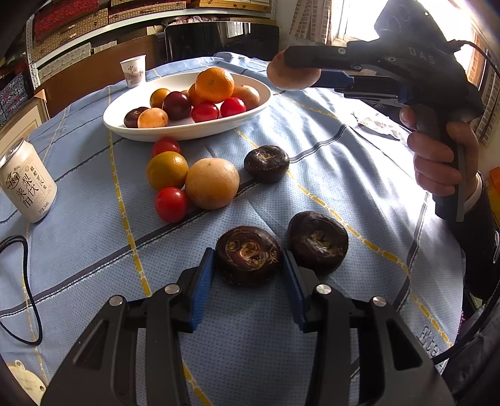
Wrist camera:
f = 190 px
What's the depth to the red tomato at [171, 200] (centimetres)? I'd say 13 cm.
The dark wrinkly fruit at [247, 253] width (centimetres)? I'd estimate 4 cm.
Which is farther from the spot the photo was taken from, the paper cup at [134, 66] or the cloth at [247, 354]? The more distant is the paper cup.
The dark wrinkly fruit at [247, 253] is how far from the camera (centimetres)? Looks like 11 cm.
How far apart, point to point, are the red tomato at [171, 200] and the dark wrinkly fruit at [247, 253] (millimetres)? It's about 67 mm.
